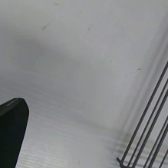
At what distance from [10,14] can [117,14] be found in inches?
4.70

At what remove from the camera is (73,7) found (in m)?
0.312

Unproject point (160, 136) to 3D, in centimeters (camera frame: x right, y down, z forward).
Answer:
(10.8, 7.4, 42.2)

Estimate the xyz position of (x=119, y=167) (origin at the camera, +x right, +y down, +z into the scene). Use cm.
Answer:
(4.8, 11.2, 40.5)

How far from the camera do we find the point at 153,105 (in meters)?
0.404

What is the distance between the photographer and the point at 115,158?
0.397 m

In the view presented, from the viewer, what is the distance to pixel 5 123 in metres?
0.130

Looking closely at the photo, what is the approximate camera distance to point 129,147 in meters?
0.401

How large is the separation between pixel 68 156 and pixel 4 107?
23.8 centimetres

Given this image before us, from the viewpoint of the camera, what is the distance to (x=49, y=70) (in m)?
0.318

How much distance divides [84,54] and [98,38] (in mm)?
24

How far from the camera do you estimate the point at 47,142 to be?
0.340m

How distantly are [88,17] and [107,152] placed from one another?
0.173 meters

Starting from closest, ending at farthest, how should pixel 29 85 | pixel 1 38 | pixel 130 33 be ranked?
pixel 1 38
pixel 29 85
pixel 130 33

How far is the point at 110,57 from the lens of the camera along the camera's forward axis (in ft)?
1.148

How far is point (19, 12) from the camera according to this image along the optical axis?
28.8 cm

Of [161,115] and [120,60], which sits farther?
[161,115]

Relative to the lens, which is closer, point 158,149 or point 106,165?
point 158,149

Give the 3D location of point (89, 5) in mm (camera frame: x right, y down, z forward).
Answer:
(6, -83, 319)

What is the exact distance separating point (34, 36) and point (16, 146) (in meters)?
0.175

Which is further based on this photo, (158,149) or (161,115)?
(161,115)

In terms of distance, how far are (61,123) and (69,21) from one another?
11.3cm

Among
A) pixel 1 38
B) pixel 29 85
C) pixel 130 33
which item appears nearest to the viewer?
pixel 1 38
